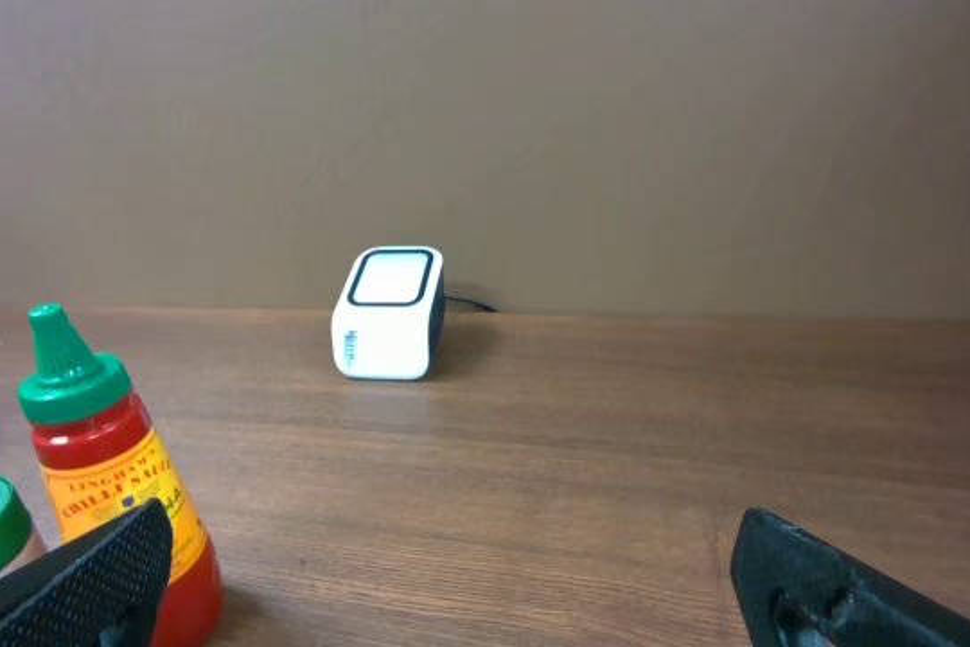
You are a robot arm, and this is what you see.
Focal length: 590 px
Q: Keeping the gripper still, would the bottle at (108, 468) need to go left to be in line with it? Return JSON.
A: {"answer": false}
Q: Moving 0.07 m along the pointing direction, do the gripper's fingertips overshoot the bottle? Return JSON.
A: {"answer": false}
